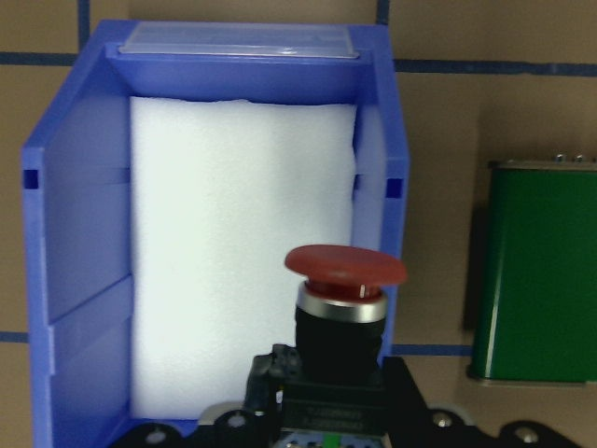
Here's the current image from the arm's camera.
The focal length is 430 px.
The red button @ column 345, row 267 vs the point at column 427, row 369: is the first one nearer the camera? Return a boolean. true
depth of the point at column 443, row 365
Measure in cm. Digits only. 38.9
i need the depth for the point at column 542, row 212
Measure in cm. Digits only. 29.8
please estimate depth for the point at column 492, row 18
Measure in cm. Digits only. 34.7
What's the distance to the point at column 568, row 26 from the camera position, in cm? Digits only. 34.8
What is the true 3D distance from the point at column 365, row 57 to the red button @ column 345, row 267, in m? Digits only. 0.194
